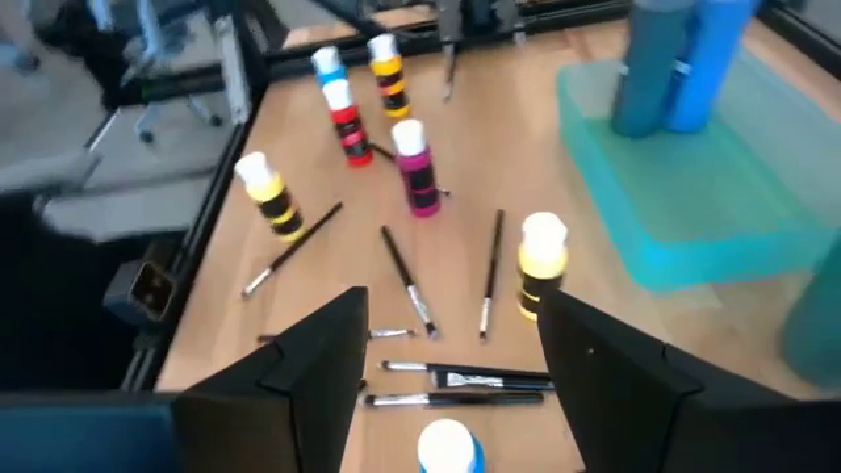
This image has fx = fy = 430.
Question: Which of the white cap at <444, 442> or the tall pink bottle at <408, 132> has the larger y coordinate if y increases downward in the image?
Answer: the white cap

Question: Flicking between left and right images of a stereo camera here, which would appear to jump less: the tall pink bottle at <408, 132> or the white cap at <444, 442>?
Answer: the tall pink bottle

